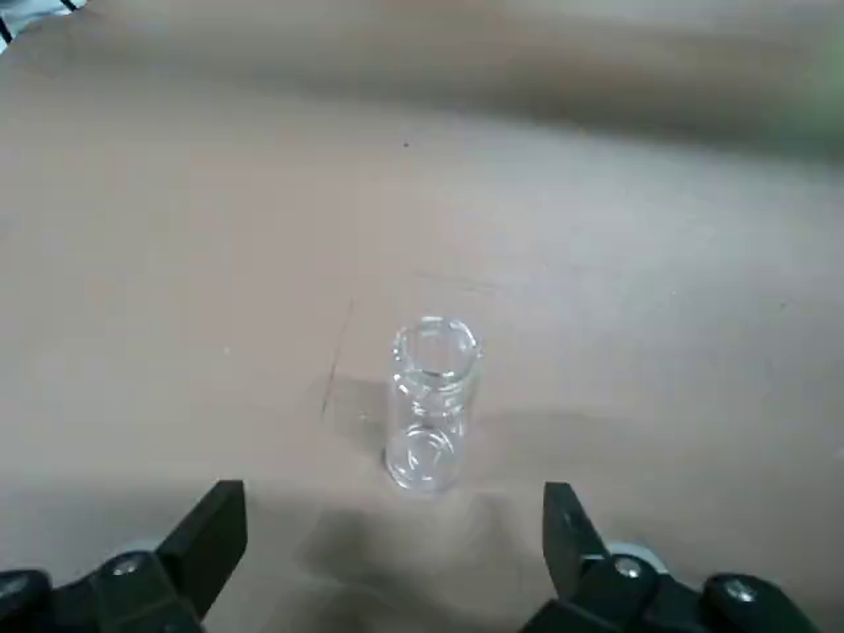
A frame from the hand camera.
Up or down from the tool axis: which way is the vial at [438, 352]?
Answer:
Up.
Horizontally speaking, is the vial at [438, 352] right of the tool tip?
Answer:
Yes.
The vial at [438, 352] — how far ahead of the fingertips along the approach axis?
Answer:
0.024 metres.
